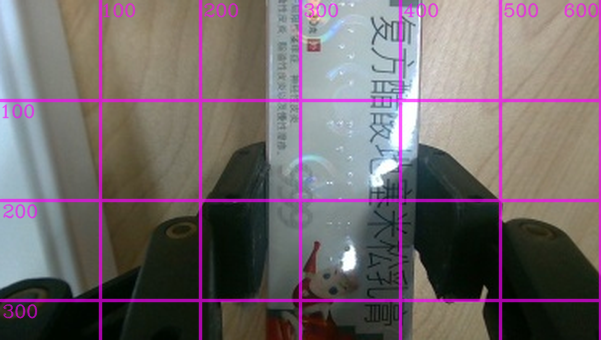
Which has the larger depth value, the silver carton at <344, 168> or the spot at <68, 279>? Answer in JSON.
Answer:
{"value": "spot at <68, 279>"}
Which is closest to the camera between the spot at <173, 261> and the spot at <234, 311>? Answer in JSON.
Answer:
{"value": "spot at <173, 261>"}
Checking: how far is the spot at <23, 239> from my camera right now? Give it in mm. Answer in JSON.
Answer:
{"value_mm": 116}
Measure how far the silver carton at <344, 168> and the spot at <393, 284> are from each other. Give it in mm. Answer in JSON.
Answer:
{"value_mm": 33}
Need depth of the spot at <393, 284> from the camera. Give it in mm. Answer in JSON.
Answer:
{"value_mm": 91}
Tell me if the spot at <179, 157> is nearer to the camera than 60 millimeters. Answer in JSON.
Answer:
{"value": false}
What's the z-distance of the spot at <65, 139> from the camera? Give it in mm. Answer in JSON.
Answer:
{"value_mm": 114}
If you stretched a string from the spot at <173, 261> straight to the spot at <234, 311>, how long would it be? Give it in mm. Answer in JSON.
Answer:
{"value_mm": 64}
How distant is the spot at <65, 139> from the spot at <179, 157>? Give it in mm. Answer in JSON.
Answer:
{"value_mm": 37}
